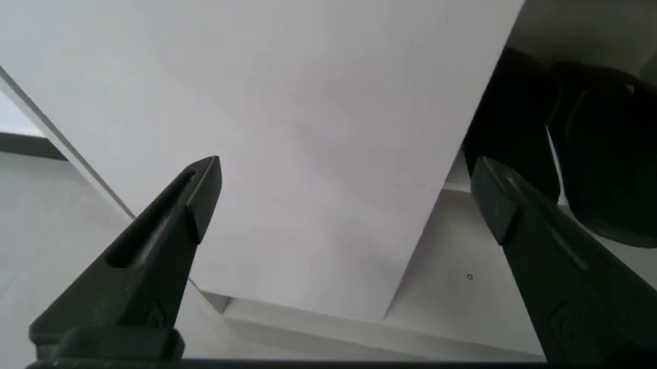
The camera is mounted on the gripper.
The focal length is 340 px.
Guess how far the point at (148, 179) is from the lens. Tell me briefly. Approximately 334 mm.
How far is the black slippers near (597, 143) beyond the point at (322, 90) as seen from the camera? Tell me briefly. Looks like 87 mm.
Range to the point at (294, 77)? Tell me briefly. 214 mm, roughly.
